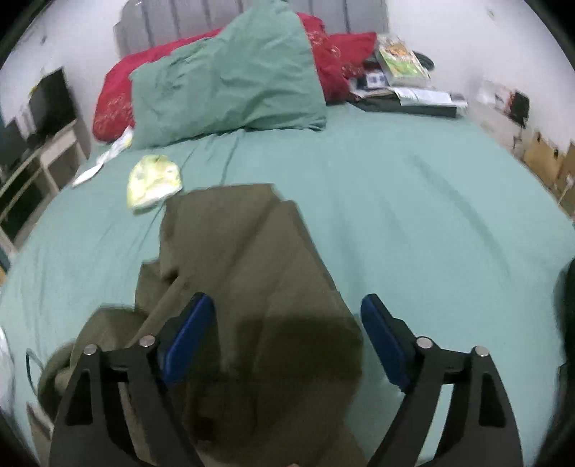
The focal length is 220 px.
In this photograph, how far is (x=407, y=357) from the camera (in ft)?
0.221

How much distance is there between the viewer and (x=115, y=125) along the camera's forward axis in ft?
2.155

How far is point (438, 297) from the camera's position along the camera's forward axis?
0.620ft

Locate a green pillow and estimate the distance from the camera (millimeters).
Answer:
(230,79), 460 millimeters

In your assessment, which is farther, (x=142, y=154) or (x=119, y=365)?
(x=142, y=154)

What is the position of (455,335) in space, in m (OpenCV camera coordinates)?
(0.163, 0.091, 0.157)

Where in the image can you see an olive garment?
(251, 251)

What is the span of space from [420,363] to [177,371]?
3.59 inches

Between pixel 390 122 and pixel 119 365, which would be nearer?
pixel 119 365

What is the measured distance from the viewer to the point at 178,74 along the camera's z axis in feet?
1.624

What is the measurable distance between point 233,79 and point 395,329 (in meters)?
0.624

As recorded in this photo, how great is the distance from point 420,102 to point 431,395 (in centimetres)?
82.5

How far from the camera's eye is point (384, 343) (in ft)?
0.283

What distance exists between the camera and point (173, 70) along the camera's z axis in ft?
1.606

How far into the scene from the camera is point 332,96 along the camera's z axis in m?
0.632

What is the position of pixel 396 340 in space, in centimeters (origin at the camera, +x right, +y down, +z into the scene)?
(4.4, 4.0, 7.7)

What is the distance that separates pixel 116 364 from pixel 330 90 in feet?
2.657

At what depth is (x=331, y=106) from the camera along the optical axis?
2.050 feet

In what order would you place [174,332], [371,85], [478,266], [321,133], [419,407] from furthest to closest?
[371,85] > [321,133] > [478,266] > [174,332] > [419,407]
